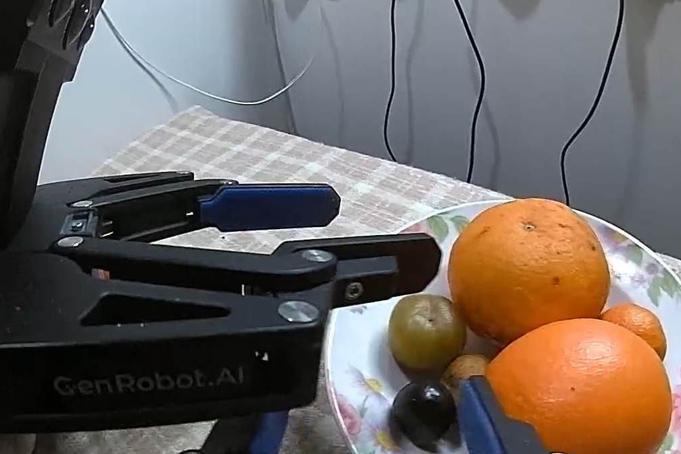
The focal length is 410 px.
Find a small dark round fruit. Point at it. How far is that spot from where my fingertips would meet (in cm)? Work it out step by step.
Where the fingertips would meet: at (374, 393), depth ≈ 12.9 cm
Small dark round fruit: at (425, 410), depth ≈ 14.3 cm
Ahead = object depth - fingertip depth = 14.3 - 12.9 = 1.4 cm
Right of the fingertips ≈ 1.8 cm
Down from the fingertips ≈ 1.1 cm
Distance = √(ahead² + right² + down²) = √(1.4² + 1.8² + 1.1²) = 2.5 cm
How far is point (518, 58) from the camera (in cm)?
36.2
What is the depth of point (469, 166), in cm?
48.9
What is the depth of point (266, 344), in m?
0.07
